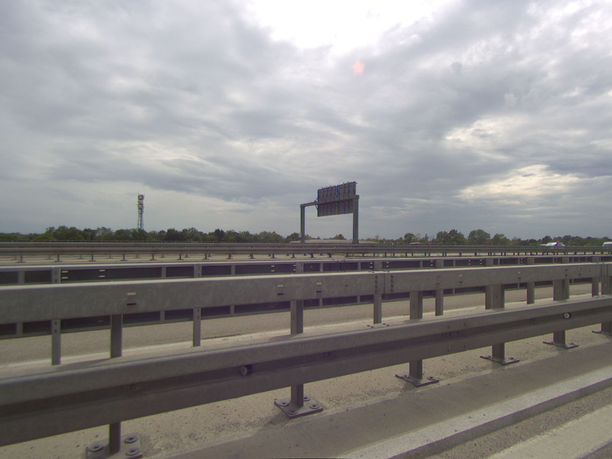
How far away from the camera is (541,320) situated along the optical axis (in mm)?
4127

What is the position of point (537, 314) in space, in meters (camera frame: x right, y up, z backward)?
(2.59, -0.92, -4.14)

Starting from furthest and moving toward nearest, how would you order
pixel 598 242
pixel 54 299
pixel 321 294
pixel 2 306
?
pixel 598 242, pixel 54 299, pixel 2 306, pixel 321 294

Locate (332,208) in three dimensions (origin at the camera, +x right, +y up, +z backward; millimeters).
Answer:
(3834, 2979, -54768)

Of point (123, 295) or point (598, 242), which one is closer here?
point (123, 295)

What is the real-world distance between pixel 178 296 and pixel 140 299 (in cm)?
84

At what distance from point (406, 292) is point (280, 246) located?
19.0m

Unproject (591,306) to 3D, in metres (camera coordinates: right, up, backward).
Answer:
(3.70, -0.96, -4.80)

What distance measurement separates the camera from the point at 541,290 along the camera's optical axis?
10762mm

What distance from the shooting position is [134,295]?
8.90 metres

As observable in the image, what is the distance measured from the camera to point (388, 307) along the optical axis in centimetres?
804

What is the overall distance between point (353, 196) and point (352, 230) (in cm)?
432

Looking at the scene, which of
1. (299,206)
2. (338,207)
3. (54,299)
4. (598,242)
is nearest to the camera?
(54,299)

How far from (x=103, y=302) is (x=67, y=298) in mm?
932

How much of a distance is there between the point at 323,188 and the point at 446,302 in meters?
49.2

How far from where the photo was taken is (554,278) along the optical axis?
16.2ft

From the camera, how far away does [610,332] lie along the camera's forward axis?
17.8ft

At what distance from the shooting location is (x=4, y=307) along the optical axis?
24.4 ft

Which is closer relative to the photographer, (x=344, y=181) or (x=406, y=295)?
(x=406, y=295)

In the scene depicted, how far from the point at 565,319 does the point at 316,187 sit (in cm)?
5493

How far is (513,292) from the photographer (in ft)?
33.1

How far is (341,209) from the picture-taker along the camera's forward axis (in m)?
52.9

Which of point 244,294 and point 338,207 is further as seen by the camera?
point 338,207
